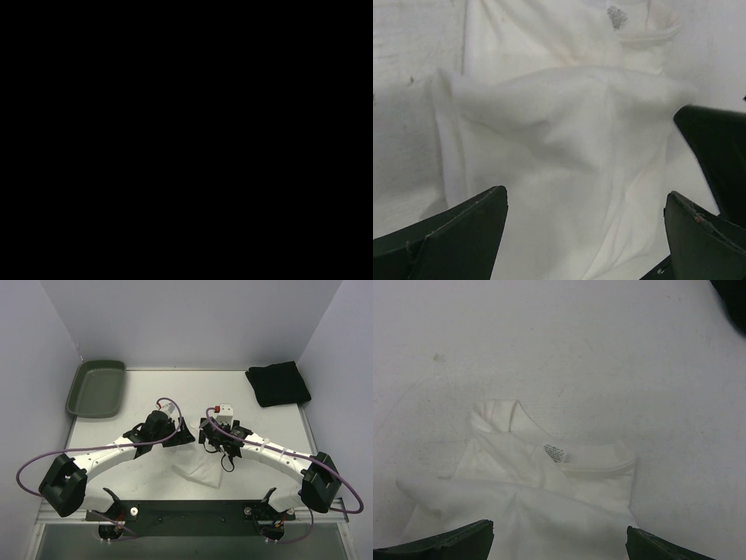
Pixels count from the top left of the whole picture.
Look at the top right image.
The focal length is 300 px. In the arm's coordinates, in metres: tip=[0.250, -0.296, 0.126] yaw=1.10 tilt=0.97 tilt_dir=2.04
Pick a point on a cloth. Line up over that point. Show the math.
Cloth: at (558, 150)
Going straight down, the gripper lands at: (520, 173)
Gap right in the image ≈ 0.023 m
Gap up in the image ≈ 0.015 m
Image right, in the arm's axes = (cos(yaw), sin(yaw)) = (cos(1.10), sin(1.10)) = (0.454, 0.891)
Image up, in the arm's axes = (-sin(yaw), cos(yaw)) = (-0.891, 0.454)
Move = gap right × image right + gap up × image up = 0.023 × (0.454, 0.891) + 0.015 × (-0.891, 0.454) = (-0.003, 0.027) m
New position = tip + move = (0.250, -0.296) + (-0.003, 0.027) = (0.247, -0.269) m
Length of the move = √((-0.003)² + 0.027²) = 0.027 m
Lined up already (within 0.02 m)? 0.027 ≥ 0.02, so no
